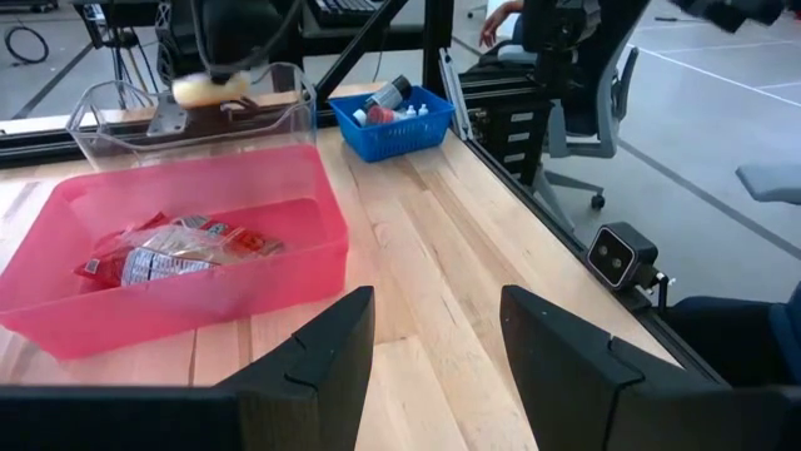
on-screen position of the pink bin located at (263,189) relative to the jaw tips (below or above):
Above
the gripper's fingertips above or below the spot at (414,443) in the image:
Above
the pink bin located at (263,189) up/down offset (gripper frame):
Down by 6.1 centimeters
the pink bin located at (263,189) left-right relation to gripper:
Left
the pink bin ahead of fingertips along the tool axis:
35.7 centimeters
